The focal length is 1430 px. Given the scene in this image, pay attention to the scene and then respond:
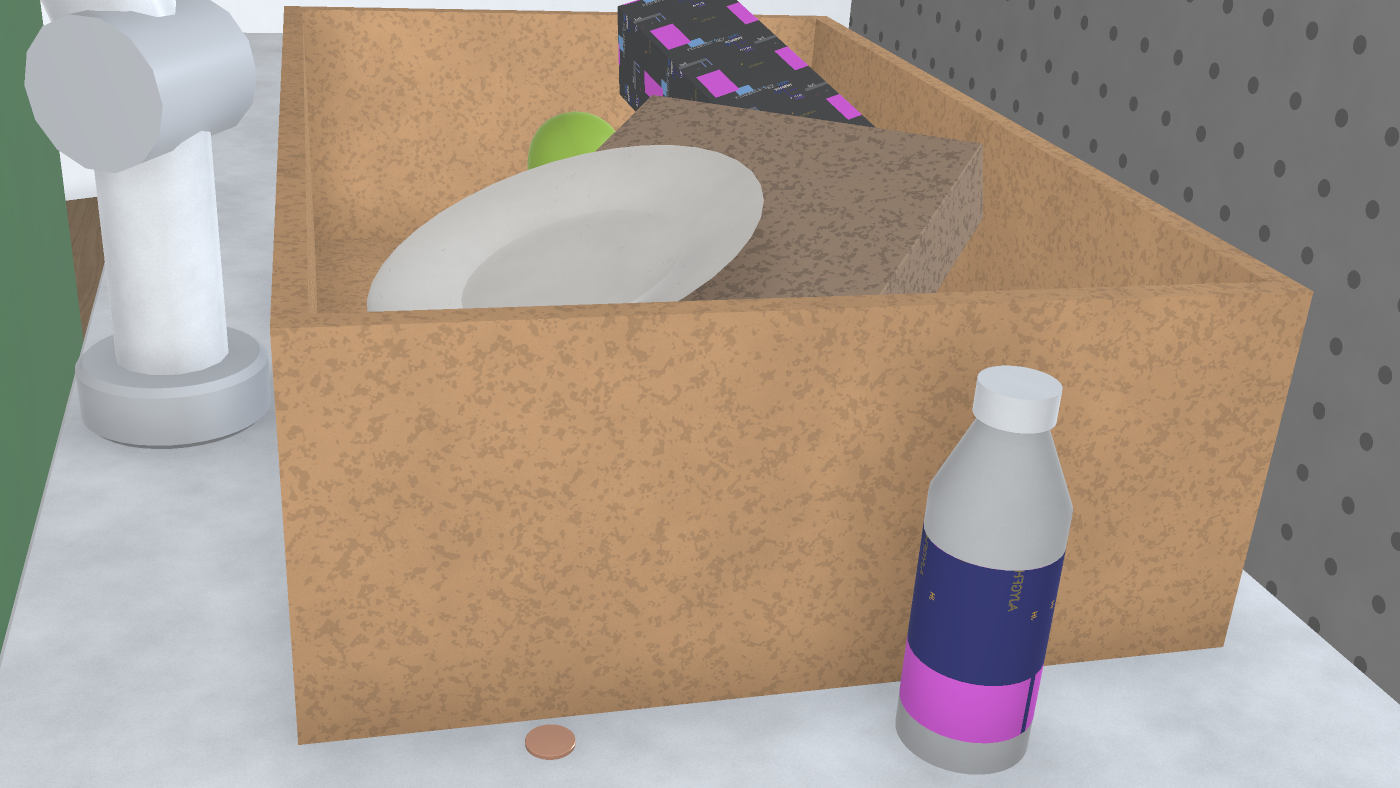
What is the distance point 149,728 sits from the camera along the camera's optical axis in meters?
0.545

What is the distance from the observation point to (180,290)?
737 mm

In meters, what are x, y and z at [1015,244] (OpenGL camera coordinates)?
(0.174, 0.082, -0.788)

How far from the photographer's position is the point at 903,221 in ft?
2.199

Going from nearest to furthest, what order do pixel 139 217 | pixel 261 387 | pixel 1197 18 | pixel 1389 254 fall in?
pixel 139 217 < pixel 261 387 < pixel 1389 254 < pixel 1197 18

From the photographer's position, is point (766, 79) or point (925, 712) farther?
point (766, 79)

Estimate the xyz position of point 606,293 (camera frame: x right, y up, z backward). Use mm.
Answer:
(-41, 44, -624)

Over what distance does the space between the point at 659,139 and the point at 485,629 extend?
0.317 meters

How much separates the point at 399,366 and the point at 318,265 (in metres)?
0.552

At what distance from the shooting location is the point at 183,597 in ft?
2.055

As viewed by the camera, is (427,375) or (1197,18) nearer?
(427,375)

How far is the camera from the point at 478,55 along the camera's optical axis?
3.384 ft

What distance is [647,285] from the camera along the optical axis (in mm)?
621

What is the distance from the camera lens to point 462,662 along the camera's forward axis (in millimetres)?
544

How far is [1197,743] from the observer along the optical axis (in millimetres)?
576

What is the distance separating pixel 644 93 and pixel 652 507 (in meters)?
0.440

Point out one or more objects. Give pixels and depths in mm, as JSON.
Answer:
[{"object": "plate", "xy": [580, 234], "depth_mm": 678}]

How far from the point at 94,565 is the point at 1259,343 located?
1.683 ft
